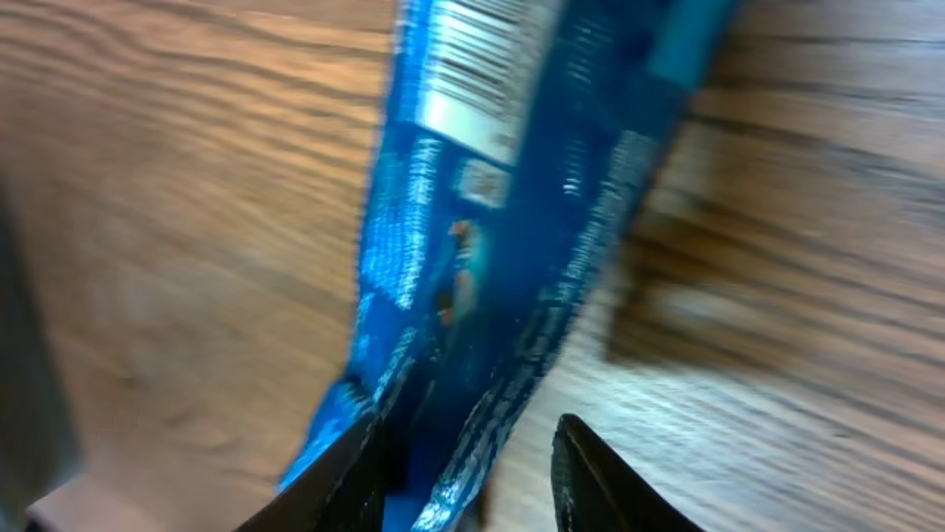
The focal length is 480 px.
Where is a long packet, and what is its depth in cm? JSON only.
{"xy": [542, 86], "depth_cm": 9.1}
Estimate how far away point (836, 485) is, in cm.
9.4
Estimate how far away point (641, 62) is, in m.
0.08
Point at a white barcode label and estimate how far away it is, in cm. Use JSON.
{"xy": [493, 31], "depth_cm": 9.5}
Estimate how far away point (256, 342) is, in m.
0.17
